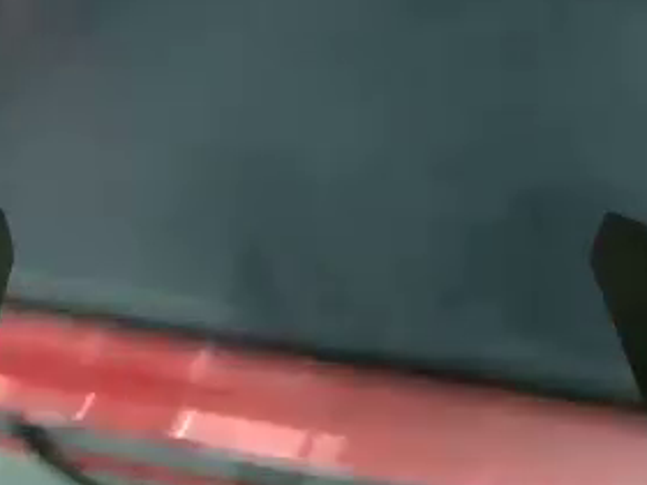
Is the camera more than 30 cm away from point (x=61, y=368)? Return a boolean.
False

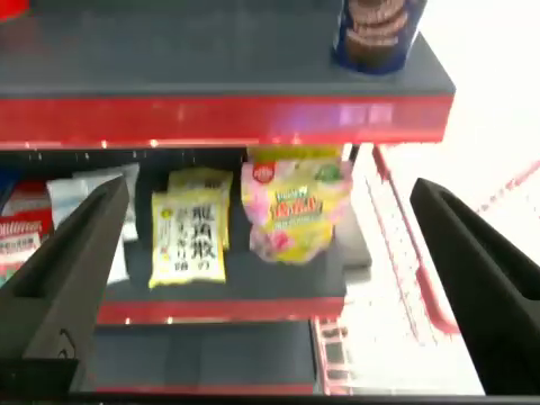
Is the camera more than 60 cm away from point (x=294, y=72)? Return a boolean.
False

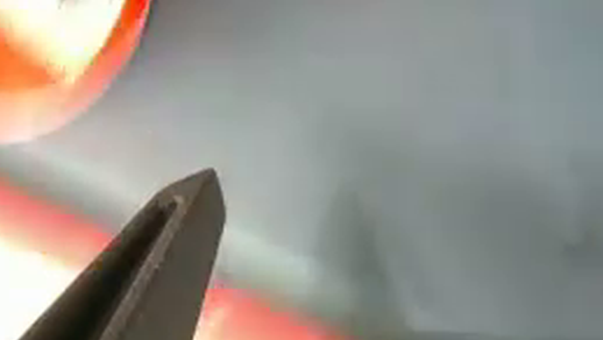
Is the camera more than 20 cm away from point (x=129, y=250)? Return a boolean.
False

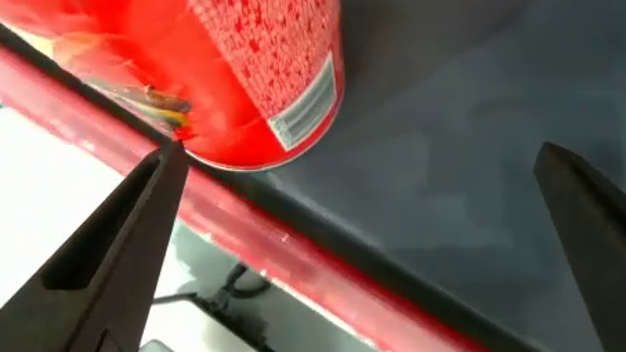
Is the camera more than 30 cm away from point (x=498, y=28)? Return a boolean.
False

